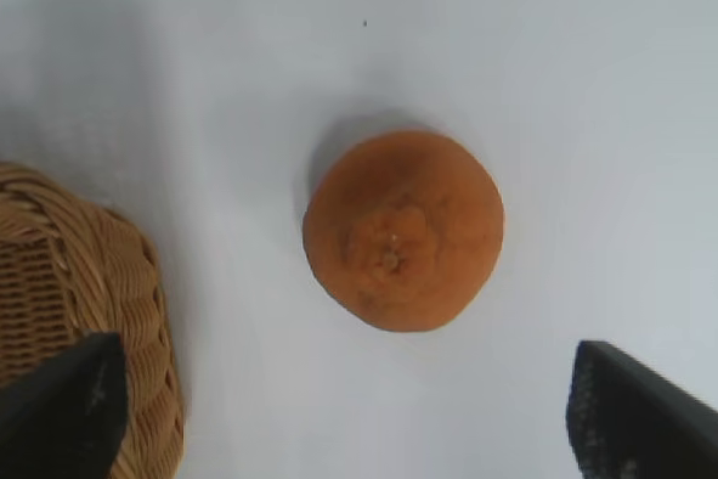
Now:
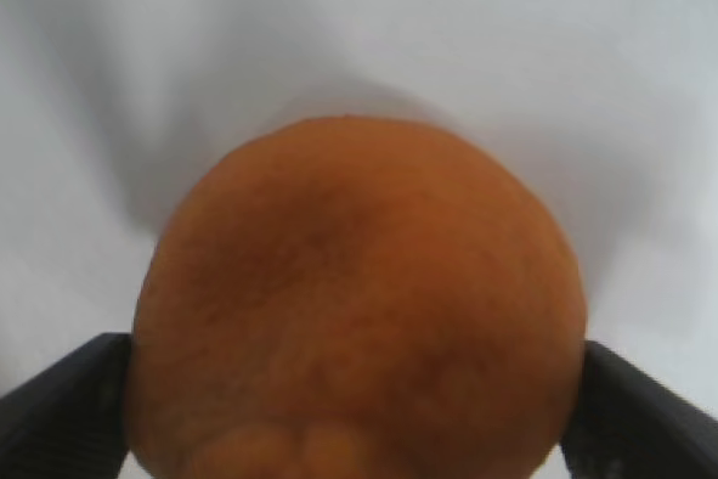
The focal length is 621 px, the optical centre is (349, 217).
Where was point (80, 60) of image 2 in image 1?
[283, 101]
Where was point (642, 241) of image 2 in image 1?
[531, 200]
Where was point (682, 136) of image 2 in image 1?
[547, 153]
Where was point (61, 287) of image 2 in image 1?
[243, 214]
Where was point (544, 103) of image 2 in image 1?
[491, 135]
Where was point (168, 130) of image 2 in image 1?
[318, 136]
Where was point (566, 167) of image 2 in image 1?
[499, 164]
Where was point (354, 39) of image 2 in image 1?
[411, 102]
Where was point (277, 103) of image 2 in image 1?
[373, 127]
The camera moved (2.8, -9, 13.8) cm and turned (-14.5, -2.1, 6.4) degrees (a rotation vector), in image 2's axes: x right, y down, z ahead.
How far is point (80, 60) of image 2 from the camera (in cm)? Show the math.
Same point in image 1: (283, 101)
Lens distortion: small
Without the rotation = (283, 101) rotated by (14.5, 2.1, -6.4) degrees = (279, -65)
Parallax in x = 279 - 80 = 199 px
Pixels from centre = 279 - 349 = -70 px
Depth = (focal length * move right - pixels from centre * move ahead) / parallax = (621 * 2.8 - (-70) * 13.8) / 199 = (1738.8 - (-966)) / 199 = 2704.8 / 199 = 13.6 cm
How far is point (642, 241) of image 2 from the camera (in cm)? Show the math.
Same point in image 1: (531, 200)
Lens distortion: small
Without the rotation = (531, 200) rotated by (14.5, 2.1, -6.4) degrees = (553, 14)
Parallax in y = 14 - 241 = -227 px
Pixels from centre = 14 - 217 = -203 px
Depth = (focal length * move down - pixels from centre * move ahead) / parallax = (621 * (-9) - (-203) * 13.8) / (-227) = (-5589 - (-2801.4)) / (-227) = -2787.6 / (-227) = 12.3 cm
